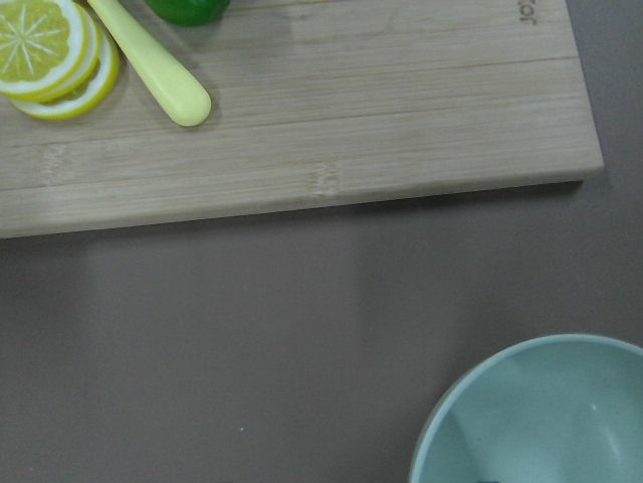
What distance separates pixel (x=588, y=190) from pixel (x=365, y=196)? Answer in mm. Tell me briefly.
Straight-line distance, pixel (x=588, y=190) to pixel (x=365, y=196): 121 mm.

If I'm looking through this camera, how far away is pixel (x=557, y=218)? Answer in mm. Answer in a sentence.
From the look of it, pixel (x=557, y=218) is 245 mm from the camera.

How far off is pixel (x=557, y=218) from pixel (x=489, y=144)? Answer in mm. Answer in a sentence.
Between pixel (x=489, y=144) and pixel (x=557, y=218), the distance is 54 mm.

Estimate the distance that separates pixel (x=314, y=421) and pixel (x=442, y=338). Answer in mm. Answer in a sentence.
A string stretched from pixel (x=314, y=421) to pixel (x=442, y=338) would measure 74 mm.

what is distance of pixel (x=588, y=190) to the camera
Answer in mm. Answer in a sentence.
Pixel (x=588, y=190) has a depth from the camera of 248 mm.

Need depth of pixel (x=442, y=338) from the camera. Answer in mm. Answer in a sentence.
Pixel (x=442, y=338) has a depth from the camera of 232 mm.

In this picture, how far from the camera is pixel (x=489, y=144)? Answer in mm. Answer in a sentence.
The camera sees pixel (x=489, y=144) at a depth of 237 mm.

